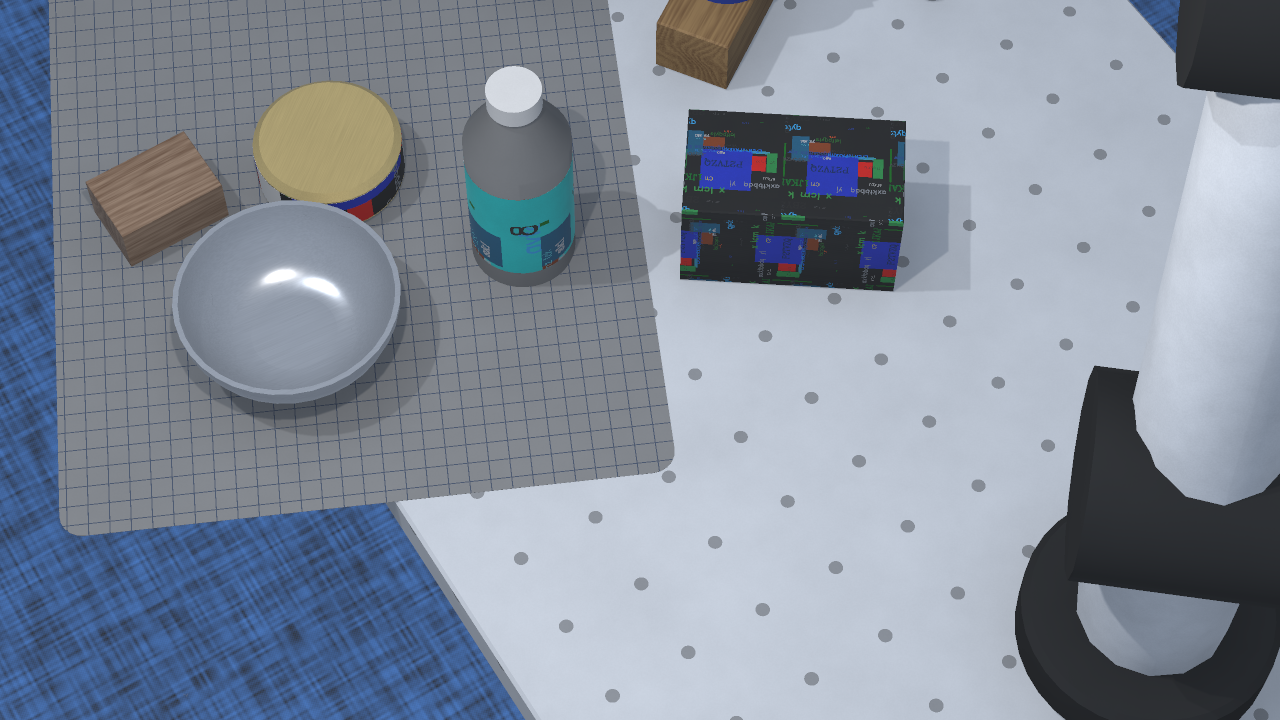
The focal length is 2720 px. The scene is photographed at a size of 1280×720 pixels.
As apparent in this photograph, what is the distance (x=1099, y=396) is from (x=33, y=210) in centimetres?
150.1

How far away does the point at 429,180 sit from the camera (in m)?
1.580

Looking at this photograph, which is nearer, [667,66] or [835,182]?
[835,182]

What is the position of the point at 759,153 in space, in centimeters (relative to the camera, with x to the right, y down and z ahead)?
(6.6, -11.4, 150.2)

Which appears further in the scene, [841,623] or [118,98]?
[118,98]

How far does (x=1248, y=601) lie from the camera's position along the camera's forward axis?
128.0 cm

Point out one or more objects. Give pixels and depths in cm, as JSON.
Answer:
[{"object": "bottle", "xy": [519, 181], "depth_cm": 145.2}, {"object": "box", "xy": [792, 200], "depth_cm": 148.7}]

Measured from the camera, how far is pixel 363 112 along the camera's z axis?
156.1 centimetres

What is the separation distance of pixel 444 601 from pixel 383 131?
0.852 m

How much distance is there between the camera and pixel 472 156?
4.781 feet

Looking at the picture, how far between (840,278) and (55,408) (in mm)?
1102

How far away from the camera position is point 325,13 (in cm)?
164.0

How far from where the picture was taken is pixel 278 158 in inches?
60.82

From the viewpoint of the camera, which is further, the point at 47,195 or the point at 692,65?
the point at 47,195

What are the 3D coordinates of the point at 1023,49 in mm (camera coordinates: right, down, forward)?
(229, -185, 1627)

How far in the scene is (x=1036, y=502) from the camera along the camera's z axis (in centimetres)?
147.5

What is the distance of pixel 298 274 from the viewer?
154.0 cm

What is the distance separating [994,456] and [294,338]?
0.393 meters
